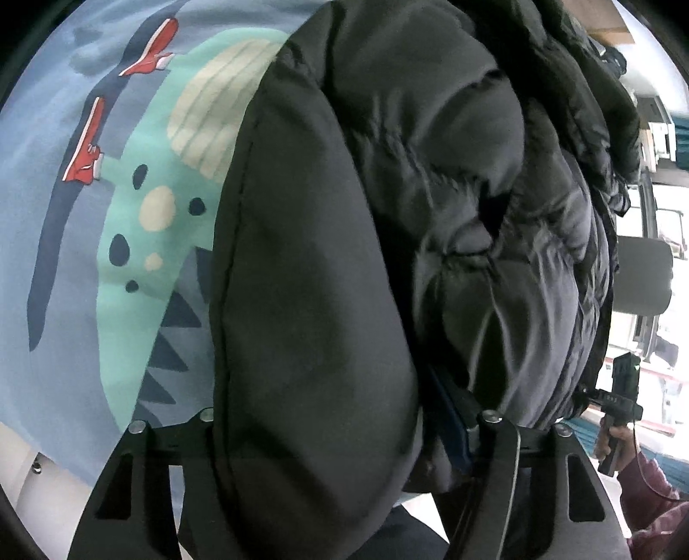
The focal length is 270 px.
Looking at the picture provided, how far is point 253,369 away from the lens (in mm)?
61

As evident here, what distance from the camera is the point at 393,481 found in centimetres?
5.9

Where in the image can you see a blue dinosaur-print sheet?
[55,241]

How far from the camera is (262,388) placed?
60mm

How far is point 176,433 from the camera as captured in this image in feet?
0.188

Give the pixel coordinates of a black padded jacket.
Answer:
(327, 267)

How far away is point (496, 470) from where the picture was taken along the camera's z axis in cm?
4.7

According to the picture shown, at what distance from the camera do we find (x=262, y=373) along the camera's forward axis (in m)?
0.061

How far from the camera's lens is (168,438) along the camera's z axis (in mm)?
54
